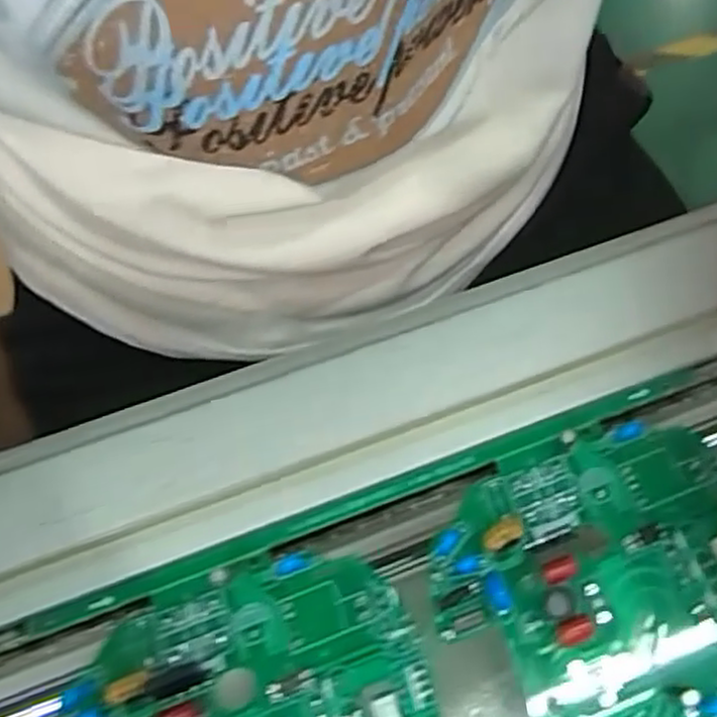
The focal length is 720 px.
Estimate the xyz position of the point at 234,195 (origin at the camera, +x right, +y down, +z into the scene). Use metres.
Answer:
(-0.046, -0.063, 0.278)

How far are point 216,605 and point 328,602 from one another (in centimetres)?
3.2

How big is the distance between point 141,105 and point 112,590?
13.9 cm

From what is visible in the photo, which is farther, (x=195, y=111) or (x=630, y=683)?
(x=195, y=111)

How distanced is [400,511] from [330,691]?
6.6 centimetres

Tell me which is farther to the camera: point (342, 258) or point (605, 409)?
point (342, 258)

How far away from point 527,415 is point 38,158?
201 mm

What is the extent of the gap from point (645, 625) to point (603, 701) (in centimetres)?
2.3

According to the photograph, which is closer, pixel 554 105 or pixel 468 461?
pixel 468 461

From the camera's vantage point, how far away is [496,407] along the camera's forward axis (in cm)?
21.6

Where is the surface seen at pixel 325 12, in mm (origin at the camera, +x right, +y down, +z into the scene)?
(-8, -97, 196)

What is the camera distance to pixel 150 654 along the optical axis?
0.211 m

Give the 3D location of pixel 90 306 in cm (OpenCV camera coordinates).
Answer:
(-14.1, -3.0, 40.5)

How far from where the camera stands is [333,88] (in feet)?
0.709

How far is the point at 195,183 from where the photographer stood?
0.273 m

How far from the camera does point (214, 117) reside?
21.9 centimetres

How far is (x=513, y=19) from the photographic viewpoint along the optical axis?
246mm

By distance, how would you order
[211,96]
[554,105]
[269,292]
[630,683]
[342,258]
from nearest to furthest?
[630,683] < [211,96] < [554,105] < [342,258] < [269,292]

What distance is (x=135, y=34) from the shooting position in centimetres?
19.5

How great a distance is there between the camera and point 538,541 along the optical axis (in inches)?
8.17

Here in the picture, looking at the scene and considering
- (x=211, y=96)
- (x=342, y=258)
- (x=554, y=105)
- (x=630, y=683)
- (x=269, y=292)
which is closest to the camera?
(x=630, y=683)

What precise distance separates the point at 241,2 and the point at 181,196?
0.322 feet

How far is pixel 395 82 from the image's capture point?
0.739ft
